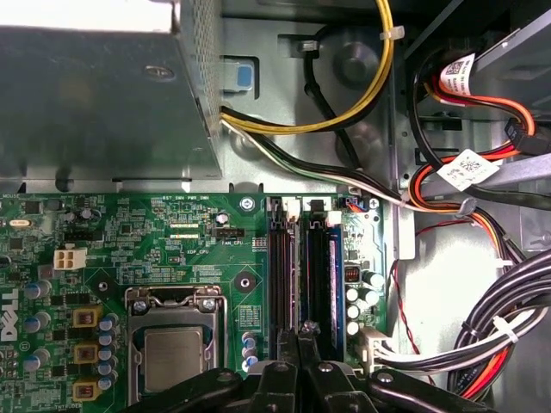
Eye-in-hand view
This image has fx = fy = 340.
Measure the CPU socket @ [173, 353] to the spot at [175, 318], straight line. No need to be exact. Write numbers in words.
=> two centimetres
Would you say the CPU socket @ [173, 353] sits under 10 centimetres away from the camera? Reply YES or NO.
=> NO
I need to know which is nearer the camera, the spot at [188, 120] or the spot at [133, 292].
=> the spot at [188, 120]
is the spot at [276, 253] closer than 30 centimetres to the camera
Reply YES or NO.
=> YES
